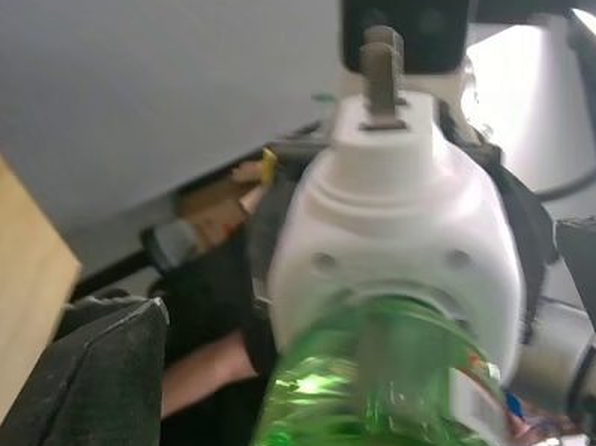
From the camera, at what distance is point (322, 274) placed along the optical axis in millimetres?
115

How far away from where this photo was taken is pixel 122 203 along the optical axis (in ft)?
2.785

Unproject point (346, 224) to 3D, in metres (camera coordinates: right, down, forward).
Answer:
(0.009, 0.000, 0.112)

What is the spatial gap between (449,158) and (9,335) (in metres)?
0.395

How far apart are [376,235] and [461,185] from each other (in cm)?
2.0

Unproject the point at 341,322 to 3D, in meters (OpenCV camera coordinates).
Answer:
(0.008, 0.018, 0.107)

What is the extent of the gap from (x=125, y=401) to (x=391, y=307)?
0.048 meters

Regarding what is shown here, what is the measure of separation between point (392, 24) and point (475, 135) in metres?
0.047

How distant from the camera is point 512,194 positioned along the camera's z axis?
177 mm

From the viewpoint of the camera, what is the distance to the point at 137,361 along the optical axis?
0.311 ft

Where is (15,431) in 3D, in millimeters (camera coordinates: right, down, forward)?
(-33, 25, 69)

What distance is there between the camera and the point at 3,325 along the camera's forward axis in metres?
0.418

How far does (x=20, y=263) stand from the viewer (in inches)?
18.64

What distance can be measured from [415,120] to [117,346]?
6.9cm

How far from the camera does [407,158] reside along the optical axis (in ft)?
0.357

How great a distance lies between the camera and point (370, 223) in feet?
0.360

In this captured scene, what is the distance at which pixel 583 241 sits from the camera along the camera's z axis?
0.099 meters
